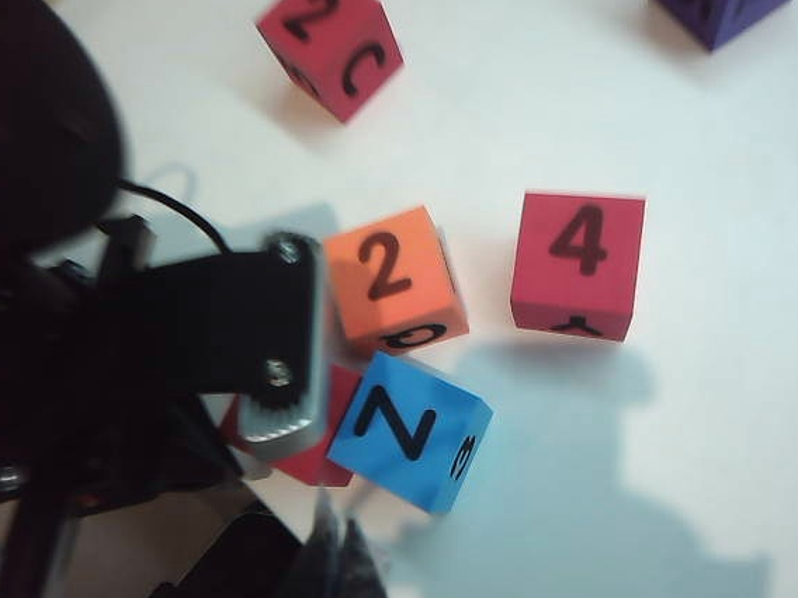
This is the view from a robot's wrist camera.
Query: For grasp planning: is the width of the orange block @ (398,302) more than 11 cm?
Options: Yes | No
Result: No
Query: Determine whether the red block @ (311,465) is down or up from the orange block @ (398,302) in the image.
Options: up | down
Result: down
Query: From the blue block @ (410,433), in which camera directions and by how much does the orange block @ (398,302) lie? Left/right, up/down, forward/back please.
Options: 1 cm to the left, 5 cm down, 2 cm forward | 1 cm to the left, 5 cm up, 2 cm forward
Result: 1 cm to the left, 5 cm up, 2 cm forward
